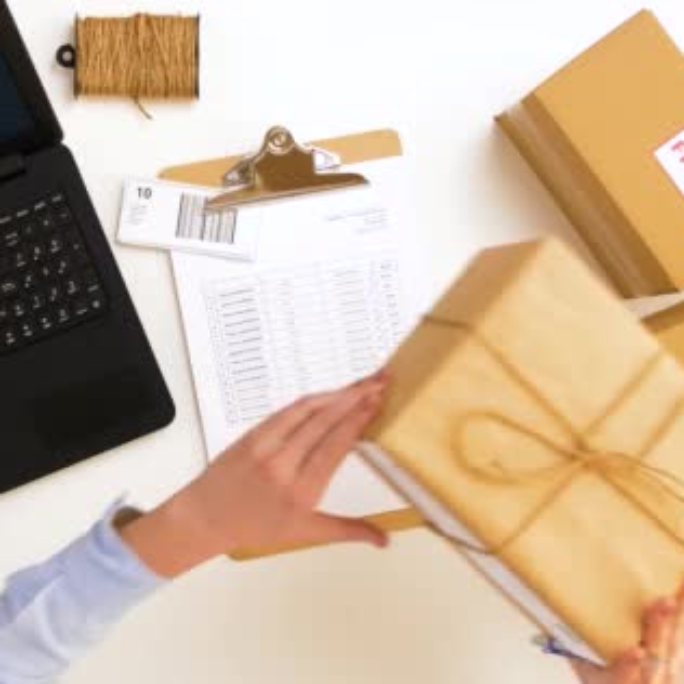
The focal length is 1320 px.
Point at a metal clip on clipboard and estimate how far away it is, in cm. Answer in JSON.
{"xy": [282, 172], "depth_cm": 112.5}
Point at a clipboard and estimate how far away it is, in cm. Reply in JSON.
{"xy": [349, 154], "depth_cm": 113.5}
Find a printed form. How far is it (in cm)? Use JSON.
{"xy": [304, 314], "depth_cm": 112.2}
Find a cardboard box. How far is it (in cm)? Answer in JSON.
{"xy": [561, 444], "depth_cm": 80.2}
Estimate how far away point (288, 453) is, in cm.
89.0
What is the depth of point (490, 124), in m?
1.145
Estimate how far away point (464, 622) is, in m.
1.112
